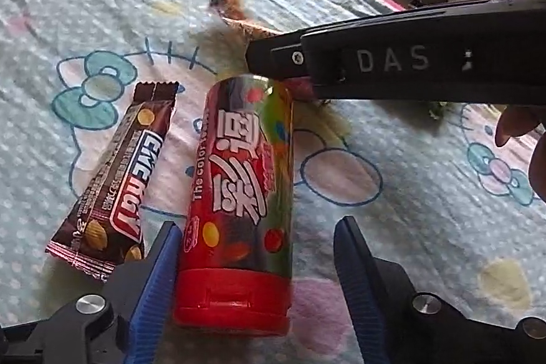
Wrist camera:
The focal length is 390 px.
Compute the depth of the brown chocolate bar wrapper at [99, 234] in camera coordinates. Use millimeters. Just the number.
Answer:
113
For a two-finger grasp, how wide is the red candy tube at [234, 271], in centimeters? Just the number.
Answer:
3.1
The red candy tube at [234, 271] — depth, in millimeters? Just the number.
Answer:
99
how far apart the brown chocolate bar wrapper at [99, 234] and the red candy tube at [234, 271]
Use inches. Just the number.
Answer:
1.8
